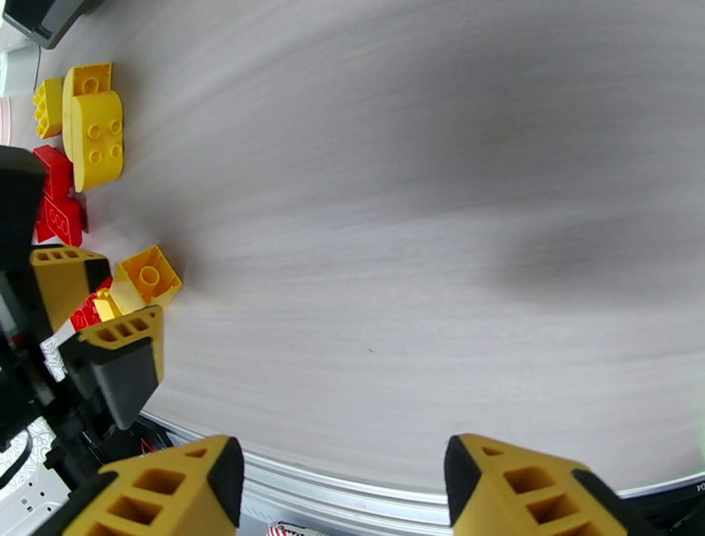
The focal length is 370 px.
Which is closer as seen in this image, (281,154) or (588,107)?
(588,107)

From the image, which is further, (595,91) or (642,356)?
(642,356)

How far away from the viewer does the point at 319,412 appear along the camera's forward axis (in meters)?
0.198

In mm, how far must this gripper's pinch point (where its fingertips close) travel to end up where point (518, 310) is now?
79

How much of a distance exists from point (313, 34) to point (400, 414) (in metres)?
0.173

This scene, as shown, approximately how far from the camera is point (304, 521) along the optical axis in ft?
0.904

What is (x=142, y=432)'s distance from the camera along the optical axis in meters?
0.362

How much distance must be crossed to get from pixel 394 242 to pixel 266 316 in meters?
0.082

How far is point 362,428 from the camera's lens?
18.9 centimetres

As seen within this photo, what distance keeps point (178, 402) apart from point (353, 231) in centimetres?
24.2

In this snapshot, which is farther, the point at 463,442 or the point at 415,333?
the point at 415,333

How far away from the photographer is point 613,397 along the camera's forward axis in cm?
11.9

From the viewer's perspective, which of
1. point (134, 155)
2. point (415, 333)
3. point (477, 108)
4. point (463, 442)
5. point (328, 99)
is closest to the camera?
point (463, 442)

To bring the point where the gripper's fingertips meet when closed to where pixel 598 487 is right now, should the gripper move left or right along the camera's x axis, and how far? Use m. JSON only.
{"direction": "right", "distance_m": 0.049}

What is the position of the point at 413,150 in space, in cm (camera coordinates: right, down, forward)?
(2.2, -4.2, 12.3)

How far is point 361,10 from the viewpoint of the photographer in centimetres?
10.8

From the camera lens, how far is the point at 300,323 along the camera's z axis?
0.178m

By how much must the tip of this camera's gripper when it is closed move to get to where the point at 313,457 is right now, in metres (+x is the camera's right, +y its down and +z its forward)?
(-0.027, 0.072, 0.132)

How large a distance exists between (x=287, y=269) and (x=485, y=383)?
0.101 meters

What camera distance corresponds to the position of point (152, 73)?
160 mm

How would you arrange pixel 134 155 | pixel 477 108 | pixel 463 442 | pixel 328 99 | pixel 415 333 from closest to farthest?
pixel 463 442
pixel 477 108
pixel 328 99
pixel 415 333
pixel 134 155

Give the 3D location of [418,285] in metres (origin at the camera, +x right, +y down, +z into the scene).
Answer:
(0.026, 0.005, 0.143)

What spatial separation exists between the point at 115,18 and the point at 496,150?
245 mm

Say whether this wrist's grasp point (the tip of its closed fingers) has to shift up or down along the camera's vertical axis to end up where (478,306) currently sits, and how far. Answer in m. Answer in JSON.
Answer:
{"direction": "up", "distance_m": 0.036}

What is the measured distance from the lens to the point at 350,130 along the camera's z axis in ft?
0.425

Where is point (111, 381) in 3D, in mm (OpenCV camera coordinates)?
(-108, 49, 136)

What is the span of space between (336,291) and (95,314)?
24.0 cm
